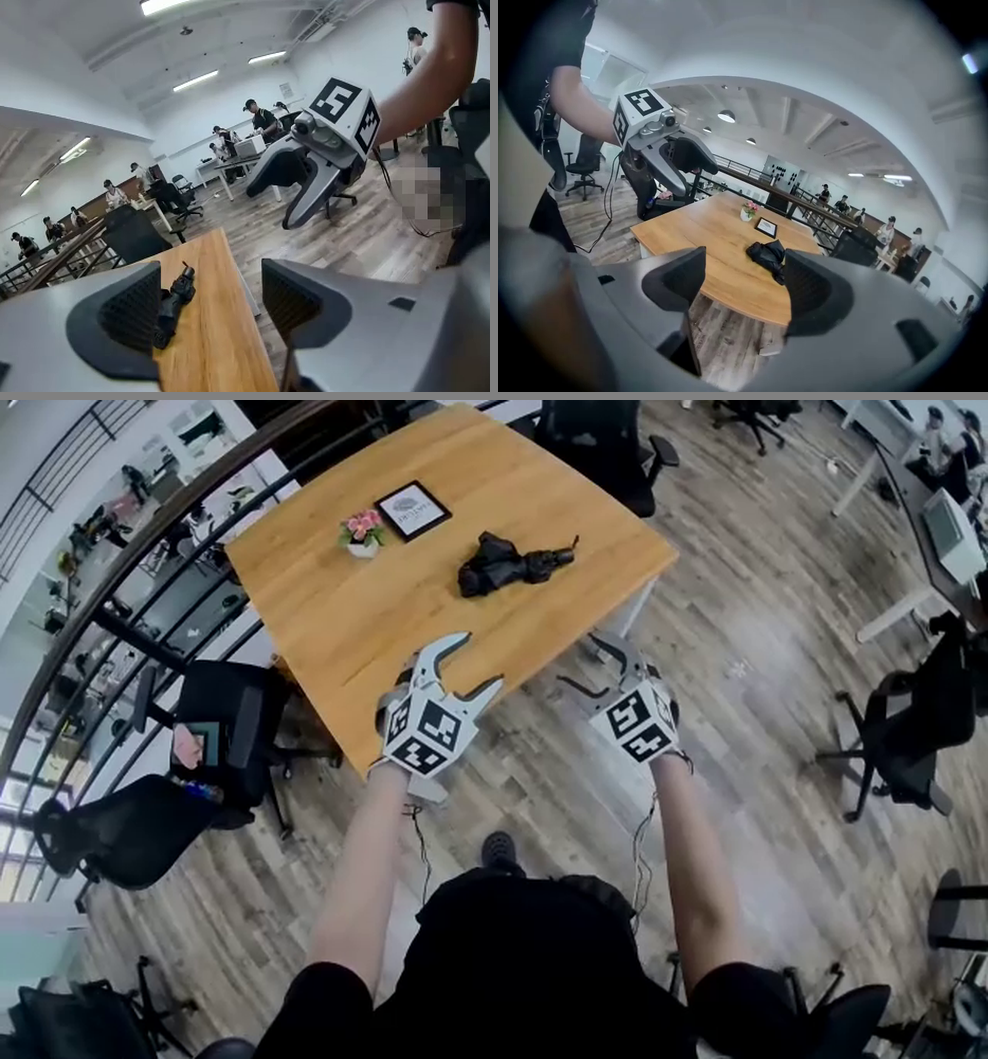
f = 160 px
Comparing the point at <180, 168> and the umbrella at <171, 301>, the smaller distance from the camera belongs to the umbrella at <171, 301>.
The point at <163, 154> is more remote from the camera than the point at <81, 80> by 3.22 m.
The point at <87, 87> has a depth from the camera of 1.33 m.
Relative to the camera, the point at <242, 85> sits at a depth of 4.66 m.
Comparing the point at <107, 128> with the point at <152, 94>, the nearer to the camera is the point at <107, 128>.
From the point at <81, 80> to the umbrella at <171, 301> it is 3.01 m.
